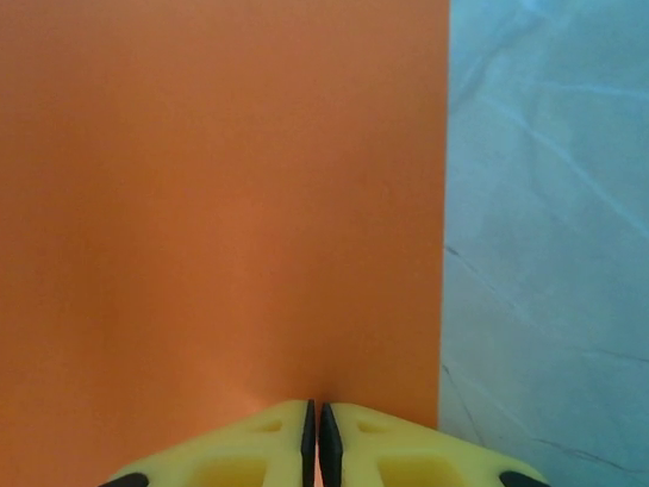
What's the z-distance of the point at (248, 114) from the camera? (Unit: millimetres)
72
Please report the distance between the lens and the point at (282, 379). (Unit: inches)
3.2
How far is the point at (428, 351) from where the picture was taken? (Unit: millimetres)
75
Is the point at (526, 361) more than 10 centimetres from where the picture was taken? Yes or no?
No
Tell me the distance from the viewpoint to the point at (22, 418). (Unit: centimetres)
10.2
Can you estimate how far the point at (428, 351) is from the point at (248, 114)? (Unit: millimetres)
47
